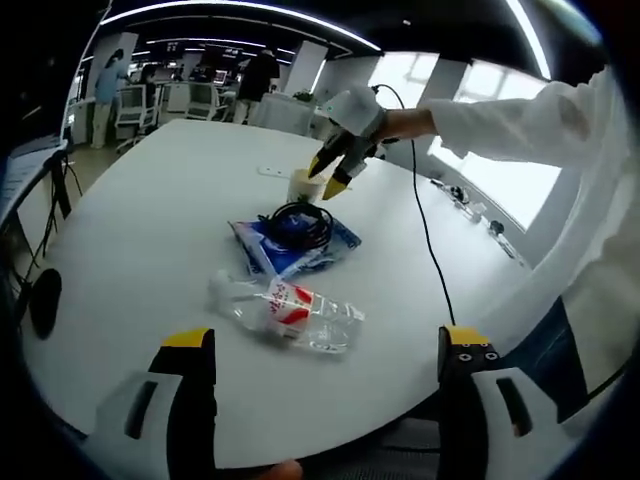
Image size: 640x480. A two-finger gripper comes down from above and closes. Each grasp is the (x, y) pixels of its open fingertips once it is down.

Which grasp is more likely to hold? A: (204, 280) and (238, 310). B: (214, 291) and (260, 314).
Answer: A

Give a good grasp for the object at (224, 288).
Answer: [[201, 312], [236, 276]]

